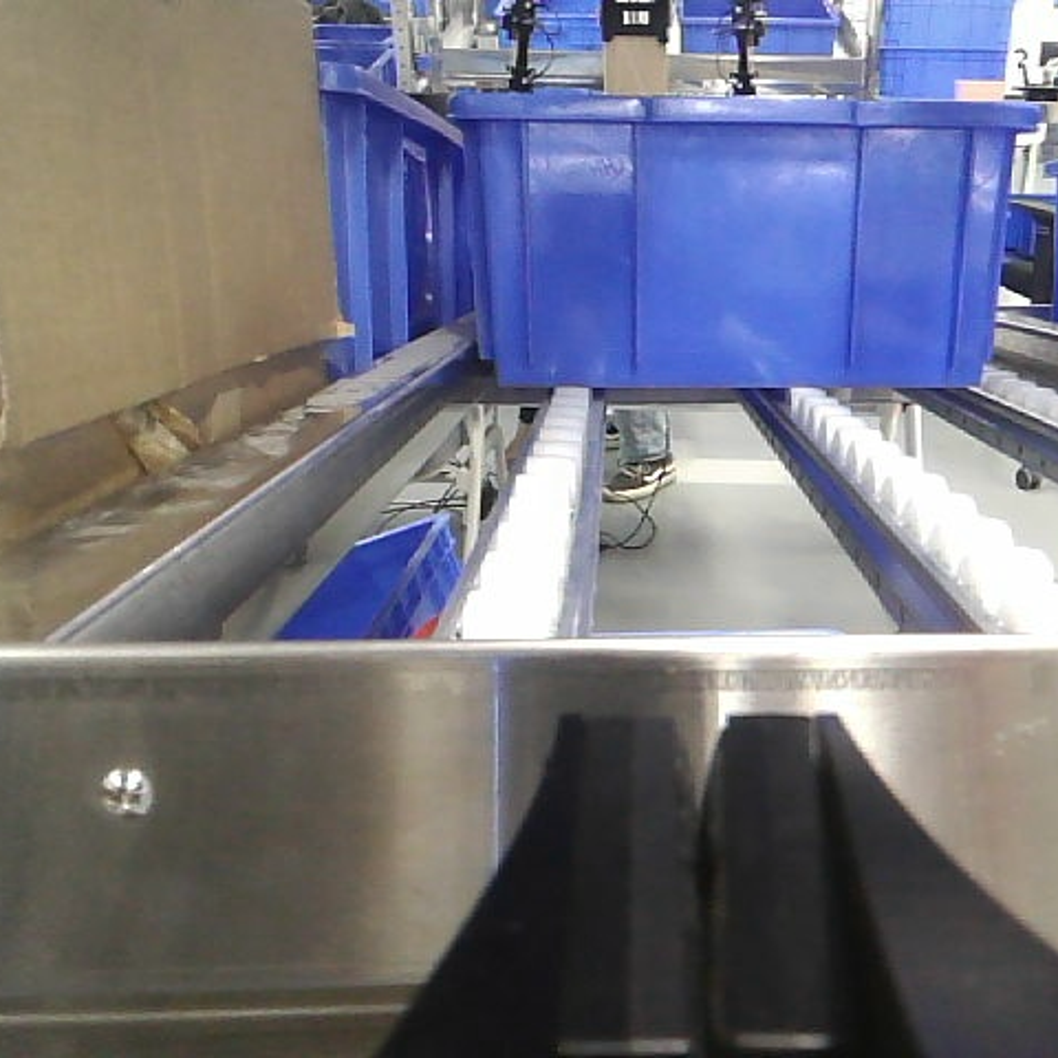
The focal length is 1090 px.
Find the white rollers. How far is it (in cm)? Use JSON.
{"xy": [536, 552], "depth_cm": 34.4}
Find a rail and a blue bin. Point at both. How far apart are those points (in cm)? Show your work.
Rail: at (274, 816), depth ≈ 20.2 cm
Blue bin: at (735, 232), depth ≈ 67.8 cm
Offset across the image ≈ 24.5 cm
Depth offset = 67.8 − 20.2 = 47.6 cm
Straight-line distance = √(offset across the image² + depth offset²) = √(24.5² + 47.6²) = 53.5 cm
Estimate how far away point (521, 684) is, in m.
0.20
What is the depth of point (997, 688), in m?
0.21
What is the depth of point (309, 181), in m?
0.56
